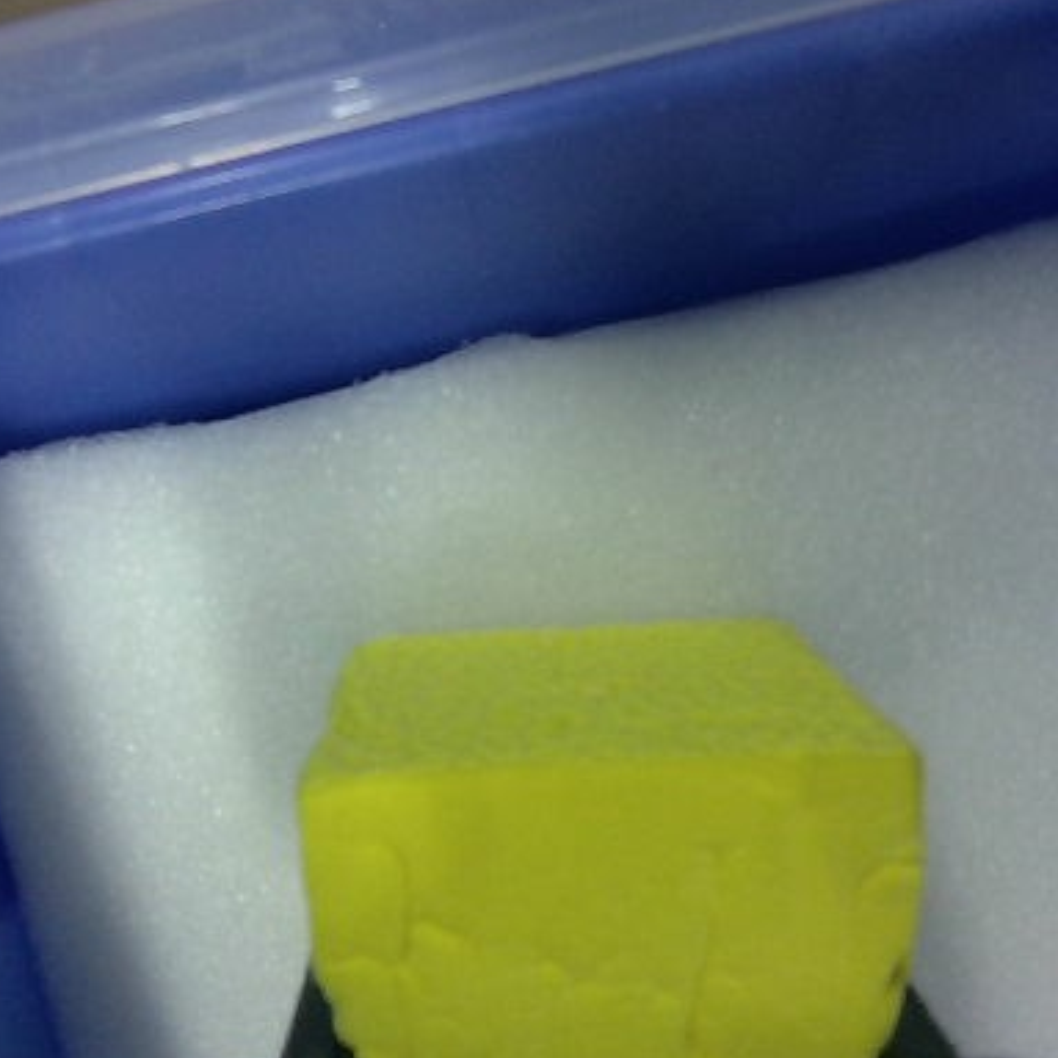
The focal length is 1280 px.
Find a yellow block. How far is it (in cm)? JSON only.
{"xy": [611, 854], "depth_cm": 12.5}
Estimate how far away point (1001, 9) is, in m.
0.14
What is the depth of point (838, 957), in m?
0.13
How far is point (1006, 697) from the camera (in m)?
0.18
